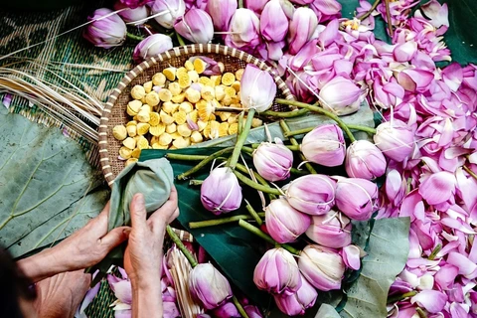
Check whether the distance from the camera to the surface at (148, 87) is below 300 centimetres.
Yes.
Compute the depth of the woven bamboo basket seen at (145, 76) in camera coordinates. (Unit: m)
That's 1.532 metres.
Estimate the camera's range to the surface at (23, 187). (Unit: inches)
About 58.1 inches from the camera.
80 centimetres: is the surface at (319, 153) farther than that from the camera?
Yes.
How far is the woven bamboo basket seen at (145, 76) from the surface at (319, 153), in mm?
It's about 369 millimetres.
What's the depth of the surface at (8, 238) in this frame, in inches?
57.4 inches, roughly.
